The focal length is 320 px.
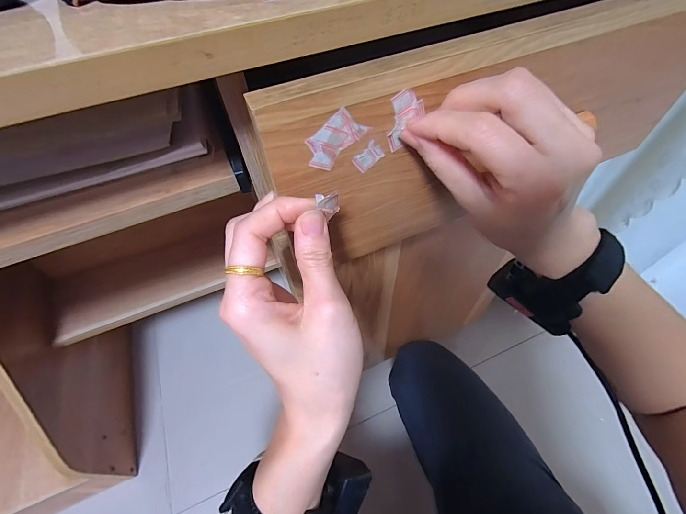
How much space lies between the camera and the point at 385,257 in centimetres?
37.6

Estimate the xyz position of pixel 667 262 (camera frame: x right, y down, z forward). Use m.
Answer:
(0.781, 0.012, 0.769)

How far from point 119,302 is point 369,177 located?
695 millimetres

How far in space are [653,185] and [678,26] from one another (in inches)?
11.73

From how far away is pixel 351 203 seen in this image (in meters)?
0.219

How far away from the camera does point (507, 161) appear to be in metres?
0.148

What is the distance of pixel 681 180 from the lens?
407mm

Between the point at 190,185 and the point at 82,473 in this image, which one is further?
the point at 82,473

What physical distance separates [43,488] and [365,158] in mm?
841

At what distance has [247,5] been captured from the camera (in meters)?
0.151

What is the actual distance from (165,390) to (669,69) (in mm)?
1005

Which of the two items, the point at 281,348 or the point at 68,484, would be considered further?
the point at 68,484

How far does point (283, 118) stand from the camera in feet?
0.506

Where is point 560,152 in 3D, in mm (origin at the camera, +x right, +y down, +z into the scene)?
(100, -48, 147)

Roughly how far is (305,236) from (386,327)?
404 mm

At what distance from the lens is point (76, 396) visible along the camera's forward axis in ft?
2.003

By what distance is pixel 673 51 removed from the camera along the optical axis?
0.793 feet

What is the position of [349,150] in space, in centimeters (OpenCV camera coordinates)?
(0.4, -6.2, 18.6)

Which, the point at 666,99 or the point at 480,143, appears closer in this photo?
the point at 480,143

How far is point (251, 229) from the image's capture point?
0.161 m

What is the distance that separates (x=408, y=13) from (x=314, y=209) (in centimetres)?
10.9

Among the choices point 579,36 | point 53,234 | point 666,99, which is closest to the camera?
point 579,36

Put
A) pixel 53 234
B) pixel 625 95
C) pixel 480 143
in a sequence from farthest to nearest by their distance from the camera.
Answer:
pixel 625 95 > pixel 53 234 > pixel 480 143
